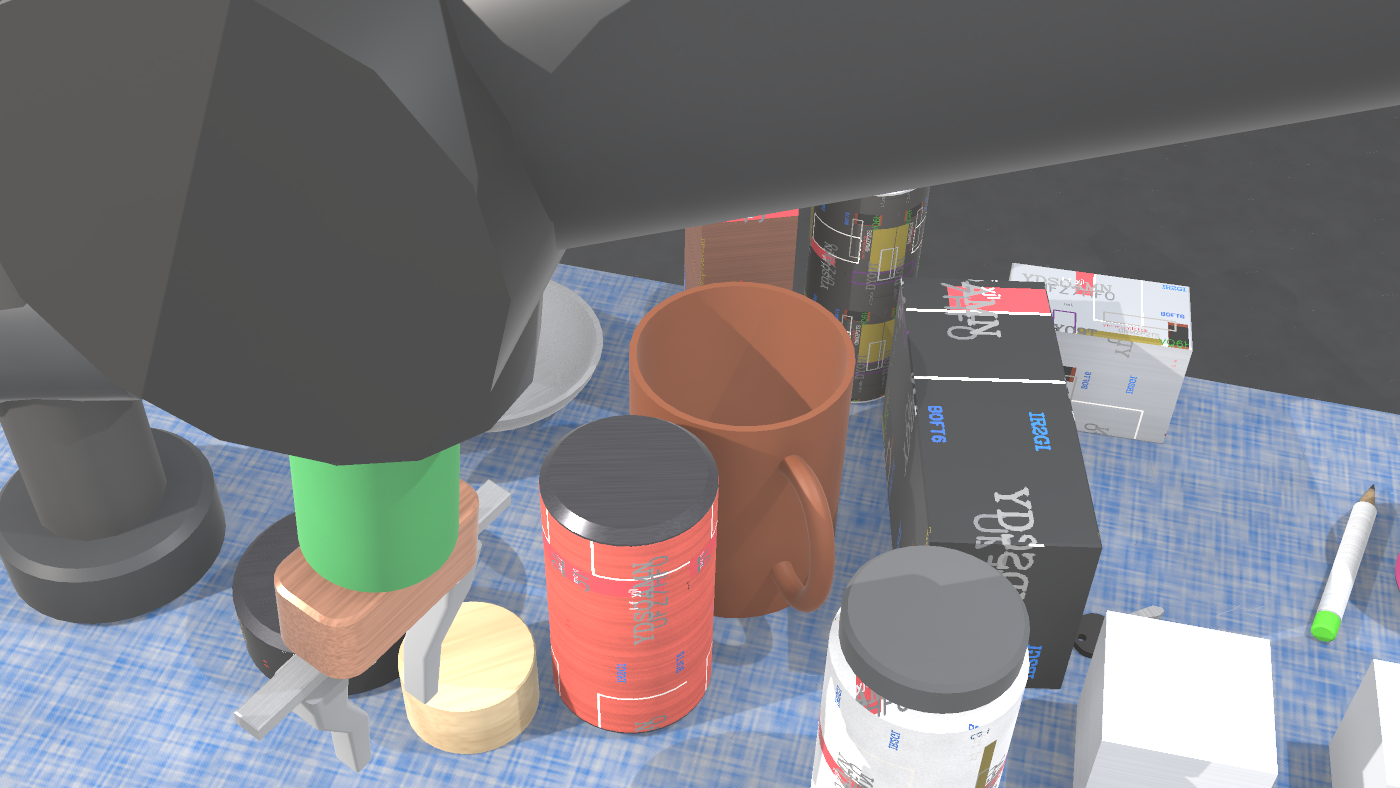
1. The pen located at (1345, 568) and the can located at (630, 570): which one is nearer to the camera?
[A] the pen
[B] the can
[B] the can
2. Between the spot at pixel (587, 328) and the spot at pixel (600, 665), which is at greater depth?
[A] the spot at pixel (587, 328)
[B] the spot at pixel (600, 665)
[A] the spot at pixel (587, 328)
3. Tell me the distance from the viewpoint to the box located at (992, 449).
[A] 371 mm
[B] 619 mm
[B] 619 mm
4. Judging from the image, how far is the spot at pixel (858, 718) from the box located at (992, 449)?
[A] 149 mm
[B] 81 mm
[A] 149 mm
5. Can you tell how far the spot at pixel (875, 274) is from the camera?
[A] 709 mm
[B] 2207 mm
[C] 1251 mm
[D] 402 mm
[A] 709 mm
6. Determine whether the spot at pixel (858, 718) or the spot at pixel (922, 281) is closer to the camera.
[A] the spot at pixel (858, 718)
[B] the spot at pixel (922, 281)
[A] the spot at pixel (858, 718)
